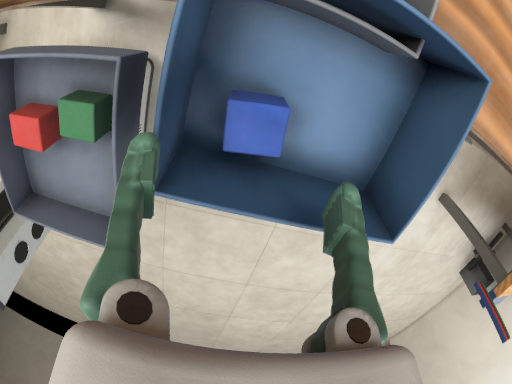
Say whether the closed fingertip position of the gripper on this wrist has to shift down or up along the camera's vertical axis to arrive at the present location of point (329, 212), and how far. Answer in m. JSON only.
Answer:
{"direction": "down", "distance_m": 0.020}

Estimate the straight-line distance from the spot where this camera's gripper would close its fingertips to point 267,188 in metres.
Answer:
0.06

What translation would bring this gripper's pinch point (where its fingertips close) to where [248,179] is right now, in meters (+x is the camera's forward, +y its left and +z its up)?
(0.056, 0.002, 0.002)

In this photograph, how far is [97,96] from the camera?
0.16 m

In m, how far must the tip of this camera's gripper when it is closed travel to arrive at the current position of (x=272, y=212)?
0.04

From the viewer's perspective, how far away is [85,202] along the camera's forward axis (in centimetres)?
24.6

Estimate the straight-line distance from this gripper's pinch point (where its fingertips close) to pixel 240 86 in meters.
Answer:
0.09

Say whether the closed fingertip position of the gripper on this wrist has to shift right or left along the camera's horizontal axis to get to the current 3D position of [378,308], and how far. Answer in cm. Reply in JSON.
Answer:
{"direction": "right", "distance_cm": 4.9}

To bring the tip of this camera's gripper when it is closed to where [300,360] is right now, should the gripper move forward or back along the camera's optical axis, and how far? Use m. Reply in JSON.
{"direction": "back", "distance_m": 0.095}

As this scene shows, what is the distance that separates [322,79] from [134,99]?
15.4cm

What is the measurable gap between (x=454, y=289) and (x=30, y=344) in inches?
297.99

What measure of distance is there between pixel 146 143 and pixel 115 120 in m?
0.07

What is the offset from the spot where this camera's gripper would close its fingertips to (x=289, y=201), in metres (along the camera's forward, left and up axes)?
(0.048, -0.030, -0.015)

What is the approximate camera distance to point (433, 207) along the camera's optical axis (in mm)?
1262

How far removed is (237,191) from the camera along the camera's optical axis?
0.17m

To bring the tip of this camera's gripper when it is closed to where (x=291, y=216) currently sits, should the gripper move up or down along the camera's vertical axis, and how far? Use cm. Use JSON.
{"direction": "down", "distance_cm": 2.6}

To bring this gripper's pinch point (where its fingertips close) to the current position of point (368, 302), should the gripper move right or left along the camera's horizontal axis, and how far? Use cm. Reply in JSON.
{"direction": "right", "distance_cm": 4.5}

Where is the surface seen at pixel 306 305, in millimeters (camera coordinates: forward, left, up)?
(1871, -432, -971)

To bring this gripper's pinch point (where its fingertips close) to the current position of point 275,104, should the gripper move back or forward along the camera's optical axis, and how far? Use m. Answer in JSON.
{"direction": "forward", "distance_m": 0.023}

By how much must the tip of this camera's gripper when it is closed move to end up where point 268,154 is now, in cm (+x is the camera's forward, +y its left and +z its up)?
(4.2, -1.4, 2.0)
